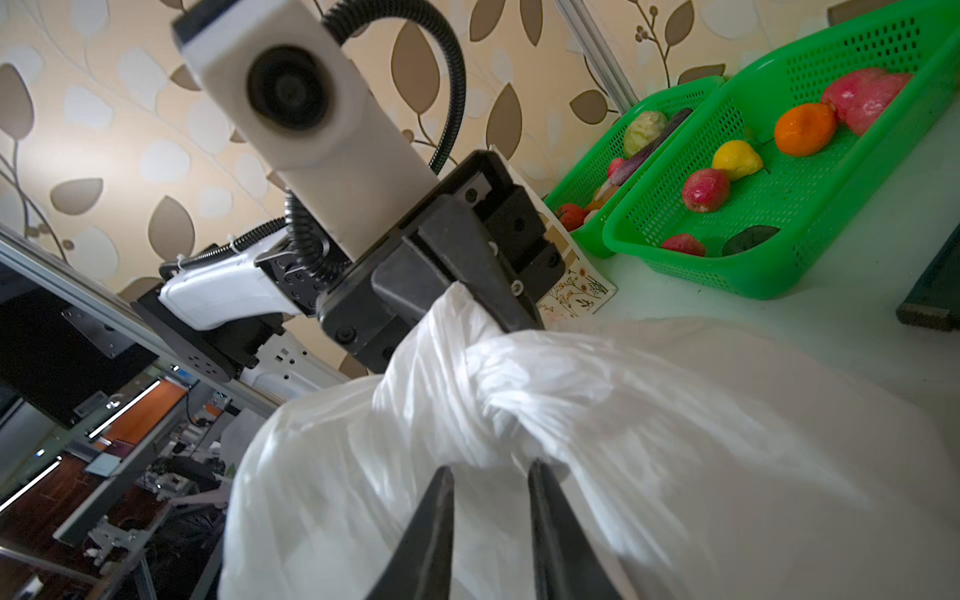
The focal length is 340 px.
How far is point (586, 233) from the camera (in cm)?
57.9
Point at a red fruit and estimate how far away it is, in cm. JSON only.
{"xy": [708, 184], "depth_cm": 48.1}
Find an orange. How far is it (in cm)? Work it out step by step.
Pixel: (805, 130)
Edges: (798, 106), (813, 153)
Size in pixels = √((813 − 798)² + (153 − 106)²) = 49 px
Physical size ≈ 5.9 cm
Distance from the camera = focal length × physical size / size in pixels = 340 × 5.9 / 49 = 40.9 cm
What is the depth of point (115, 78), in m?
0.55
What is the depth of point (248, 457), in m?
0.10
